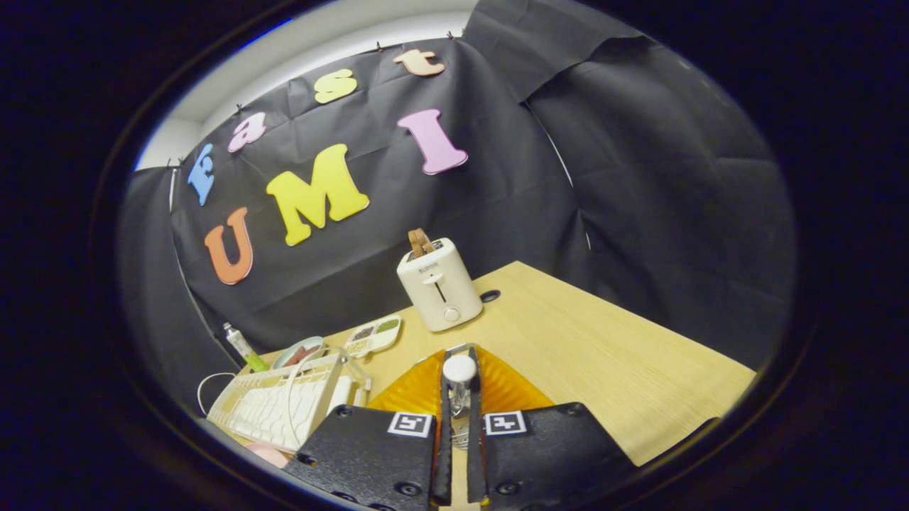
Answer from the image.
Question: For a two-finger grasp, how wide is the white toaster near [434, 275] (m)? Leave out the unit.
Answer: 0.116

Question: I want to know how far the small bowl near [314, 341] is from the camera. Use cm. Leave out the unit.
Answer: 55.5

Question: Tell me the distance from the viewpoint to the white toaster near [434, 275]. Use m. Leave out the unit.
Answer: 0.389

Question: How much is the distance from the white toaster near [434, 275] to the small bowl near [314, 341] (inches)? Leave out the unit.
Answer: 20.1

